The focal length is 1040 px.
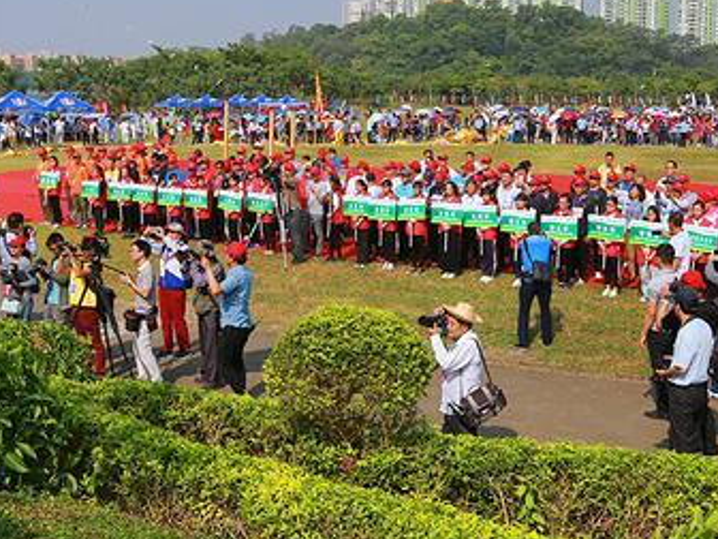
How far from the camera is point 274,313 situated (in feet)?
49.0

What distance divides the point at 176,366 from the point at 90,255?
177 cm

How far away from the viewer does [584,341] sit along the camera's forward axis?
12.8 metres

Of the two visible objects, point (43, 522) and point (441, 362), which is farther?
point (441, 362)

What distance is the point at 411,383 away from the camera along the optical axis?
7091mm

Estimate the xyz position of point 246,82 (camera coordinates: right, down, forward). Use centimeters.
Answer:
(-671, -1127, 6242)

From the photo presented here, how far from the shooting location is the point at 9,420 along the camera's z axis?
23.5ft

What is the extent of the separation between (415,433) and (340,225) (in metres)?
11.8

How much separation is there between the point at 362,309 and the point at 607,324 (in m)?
7.09

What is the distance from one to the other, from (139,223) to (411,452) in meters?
16.2

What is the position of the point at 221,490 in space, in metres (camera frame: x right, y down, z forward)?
(-0.91, 1.47, 7.01)

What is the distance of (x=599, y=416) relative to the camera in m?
10.2

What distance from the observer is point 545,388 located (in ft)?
36.7

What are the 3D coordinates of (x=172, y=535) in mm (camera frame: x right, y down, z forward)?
(-1122, 1603, 6392)

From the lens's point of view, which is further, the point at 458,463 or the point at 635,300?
the point at 635,300

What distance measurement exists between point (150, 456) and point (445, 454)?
2.04m

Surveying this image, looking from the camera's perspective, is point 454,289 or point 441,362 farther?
point 454,289

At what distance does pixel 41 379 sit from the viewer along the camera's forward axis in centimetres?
743

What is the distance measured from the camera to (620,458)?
22.4ft

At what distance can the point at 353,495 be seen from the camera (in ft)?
21.3

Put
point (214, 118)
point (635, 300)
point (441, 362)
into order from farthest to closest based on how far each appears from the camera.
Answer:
point (214, 118)
point (635, 300)
point (441, 362)

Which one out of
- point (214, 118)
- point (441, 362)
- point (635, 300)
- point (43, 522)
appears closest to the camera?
point (43, 522)

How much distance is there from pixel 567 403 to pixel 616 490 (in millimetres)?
3876
